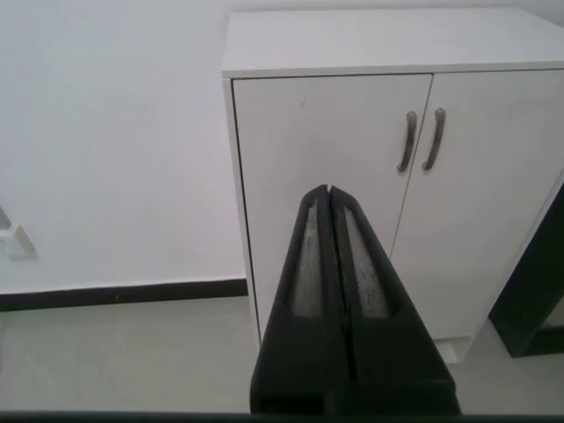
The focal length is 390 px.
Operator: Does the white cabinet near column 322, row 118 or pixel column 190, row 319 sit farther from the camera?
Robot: Pixel column 190, row 319
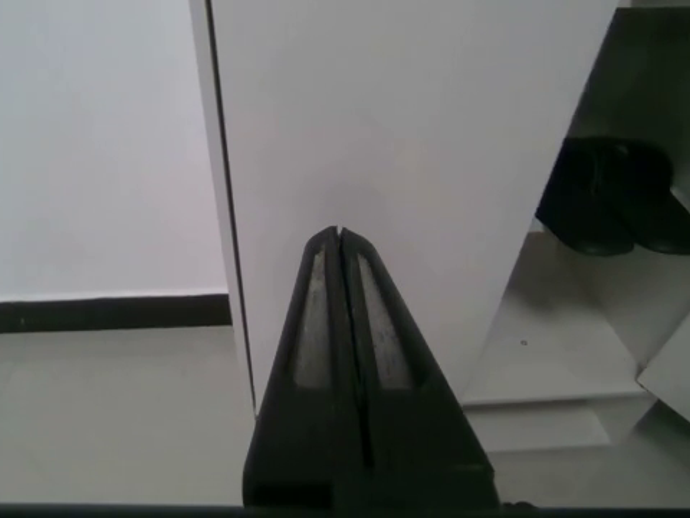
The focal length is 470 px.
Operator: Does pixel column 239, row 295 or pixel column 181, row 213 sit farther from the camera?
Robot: Pixel column 181, row 213
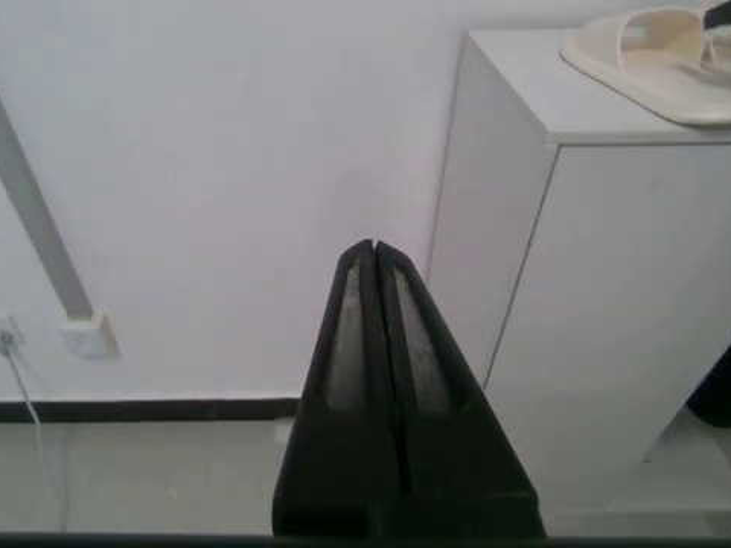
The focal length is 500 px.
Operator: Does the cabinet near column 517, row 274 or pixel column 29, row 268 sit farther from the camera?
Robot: Pixel column 29, row 268
